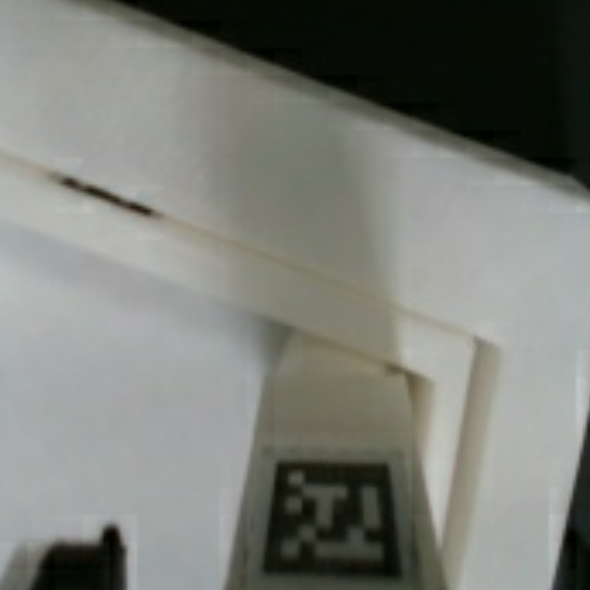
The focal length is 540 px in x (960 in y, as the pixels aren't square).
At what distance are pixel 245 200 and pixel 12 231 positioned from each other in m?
0.072

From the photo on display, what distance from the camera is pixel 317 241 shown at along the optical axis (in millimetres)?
112

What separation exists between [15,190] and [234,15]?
0.176 feet

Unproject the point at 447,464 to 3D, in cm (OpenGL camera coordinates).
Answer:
(3.3, -2.1, -11.7)

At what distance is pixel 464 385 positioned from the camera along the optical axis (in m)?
0.114

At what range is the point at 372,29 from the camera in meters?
0.130

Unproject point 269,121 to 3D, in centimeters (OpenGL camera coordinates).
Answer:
(-0.5, 2.0, -10.8)

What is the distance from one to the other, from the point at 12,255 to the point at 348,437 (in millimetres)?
98

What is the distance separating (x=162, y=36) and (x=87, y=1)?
16mm

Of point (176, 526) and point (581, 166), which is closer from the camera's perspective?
point (581, 166)

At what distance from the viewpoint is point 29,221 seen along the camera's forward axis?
0.116 metres

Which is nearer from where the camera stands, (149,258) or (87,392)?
(149,258)

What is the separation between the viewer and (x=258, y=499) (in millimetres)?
87

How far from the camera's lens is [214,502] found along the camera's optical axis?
0.152 meters

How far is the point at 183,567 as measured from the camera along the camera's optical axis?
0.513 feet

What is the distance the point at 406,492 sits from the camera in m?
0.087

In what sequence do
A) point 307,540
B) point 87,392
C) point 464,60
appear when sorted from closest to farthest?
point 307,540 → point 464,60 → point 87,392
